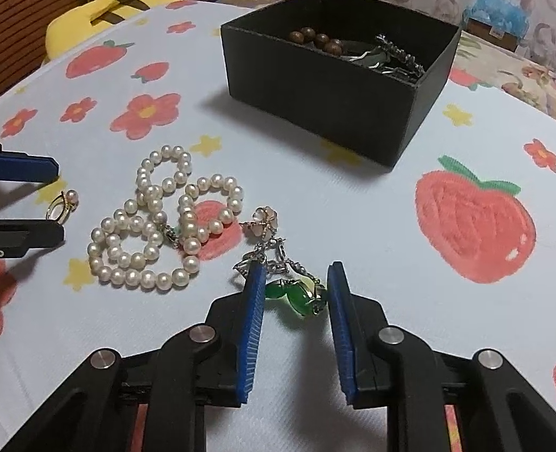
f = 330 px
Compared with point (340, 225), is point (135, 385) closer to the camera? Return a boolean. Answer: True
Compared with point (549, 54), is the black box at pixel (340, 82) closer to the camera? Return a boolean. Answer: True
Compared with point (251, 89), is point (267, 448) closer to the camera? Return a boolean. Answer: True
Compared with point (90, 261), is point (373, 32) closer to the camera? Return a boolean. Answer: False
distance the black box at pixel (340, 82) and point (135, 385)
No need to be exact. Answer: 16 cm.
What is the Euclidean distance between point (251, 89) and point (373, 32)? No need to be exact. Answer: 12 cm.
